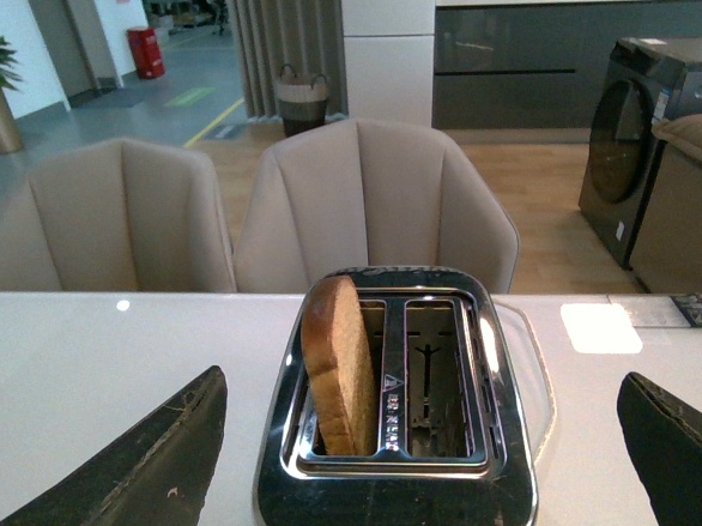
> The bread at (338,364) sideways from the fingers: how far?
Left 1.3 inches.
> How much up or down, in gripper terms, separates the jaws' aim from the toaster at (394,466)?
Down 5.6 inches.
